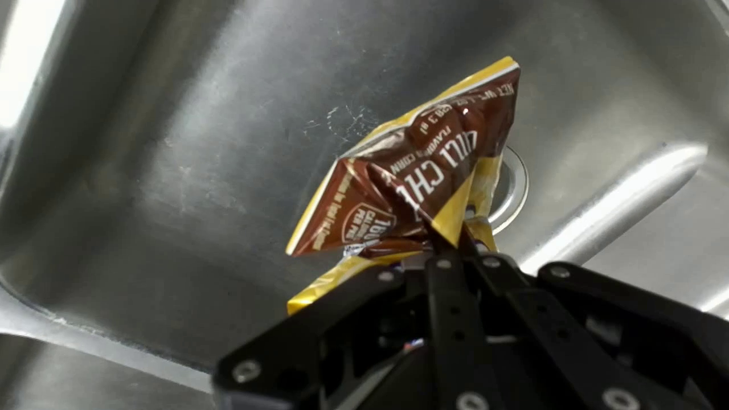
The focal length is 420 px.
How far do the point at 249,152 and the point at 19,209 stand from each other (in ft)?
0.50

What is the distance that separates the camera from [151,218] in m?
0.35

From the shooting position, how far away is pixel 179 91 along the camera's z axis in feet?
1.02

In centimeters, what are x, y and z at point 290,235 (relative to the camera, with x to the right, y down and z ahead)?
(-7.4, 3.3, 39.4)

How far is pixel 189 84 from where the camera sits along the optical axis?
0.31 meters

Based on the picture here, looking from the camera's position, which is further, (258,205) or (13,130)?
(258,205)

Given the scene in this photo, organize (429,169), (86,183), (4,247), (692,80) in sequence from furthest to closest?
(86,183) > (692,80) > (4,247) > (429,169)

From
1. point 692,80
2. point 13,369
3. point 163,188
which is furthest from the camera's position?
point 13,369

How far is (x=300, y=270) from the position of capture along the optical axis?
41.2cm

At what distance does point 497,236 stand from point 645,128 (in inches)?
6.24

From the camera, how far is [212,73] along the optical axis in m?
0.31

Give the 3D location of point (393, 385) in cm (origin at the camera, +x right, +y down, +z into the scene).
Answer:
(0.5, 3.6, 8.1)

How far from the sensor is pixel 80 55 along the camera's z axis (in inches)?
7.86

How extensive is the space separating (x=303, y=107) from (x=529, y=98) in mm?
182

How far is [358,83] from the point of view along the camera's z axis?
0.32 m

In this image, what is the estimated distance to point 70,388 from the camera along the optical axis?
50.1 centimetres

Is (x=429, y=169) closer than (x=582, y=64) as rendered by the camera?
Yes

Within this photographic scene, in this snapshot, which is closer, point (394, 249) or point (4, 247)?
point (394, 249)

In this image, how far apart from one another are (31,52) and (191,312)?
21.9 centimetres

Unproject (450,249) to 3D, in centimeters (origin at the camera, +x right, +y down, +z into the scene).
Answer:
(2.8, 1.6, 14.0)

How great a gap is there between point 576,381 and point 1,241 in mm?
304

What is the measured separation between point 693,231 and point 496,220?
186mm

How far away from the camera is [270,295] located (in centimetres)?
40.3
